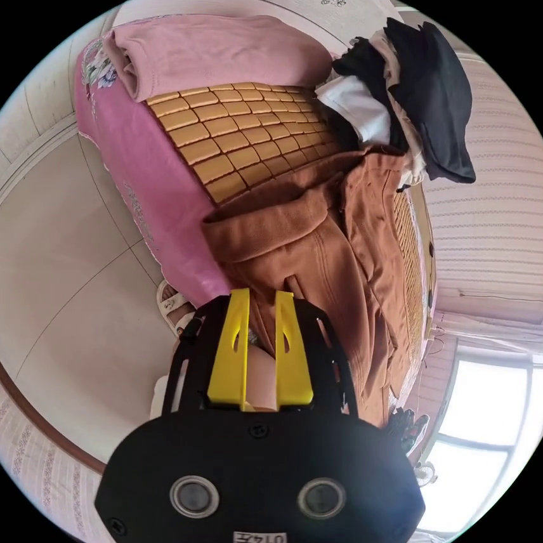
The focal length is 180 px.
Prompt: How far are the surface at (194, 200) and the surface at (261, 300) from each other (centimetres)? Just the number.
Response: 10.7

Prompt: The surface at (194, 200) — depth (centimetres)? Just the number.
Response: 14.2

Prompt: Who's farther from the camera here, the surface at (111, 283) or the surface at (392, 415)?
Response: surface at (392, 415)

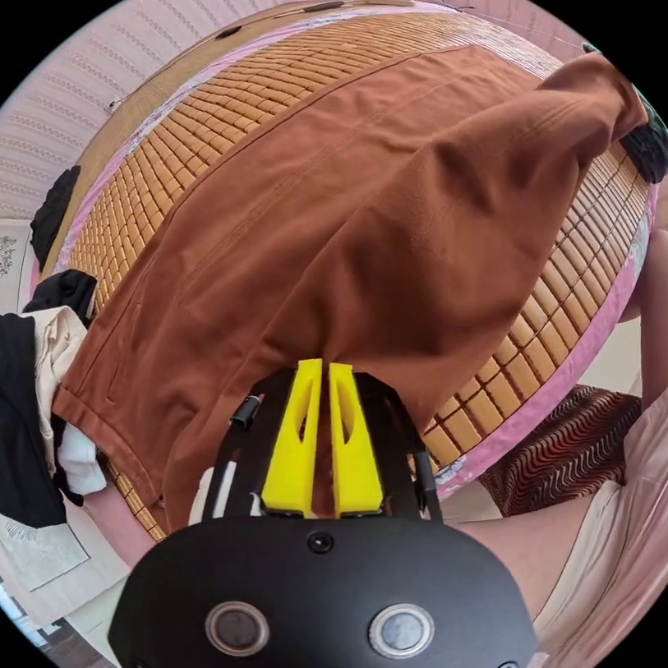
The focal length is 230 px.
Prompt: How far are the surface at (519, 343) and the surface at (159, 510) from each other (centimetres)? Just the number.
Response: 43.1

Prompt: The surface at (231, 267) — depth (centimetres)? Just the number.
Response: 18.7

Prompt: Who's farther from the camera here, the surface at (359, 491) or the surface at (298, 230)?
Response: surface at (298, 230)

